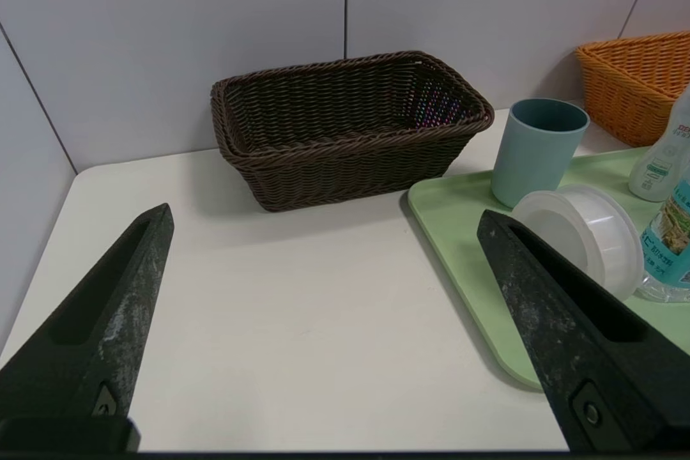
Question: Disregarding distance from the camera, which is smaller: the cup or the brown basket located at <345, 128>?
1: the cup 2: the brown basket
Answer: 1: the cup

Question: Toward which side of the frame must the cup be moved to get to the slim small white bottle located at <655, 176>? Pick left or right.
1: left 2: right
Answer: 2: right

Question: Taking the cup as the fixed target, in which direction, right or left, must the brown basket located at <345, 128> travel within the frame?
1: right 2: left
Answer: 1: right

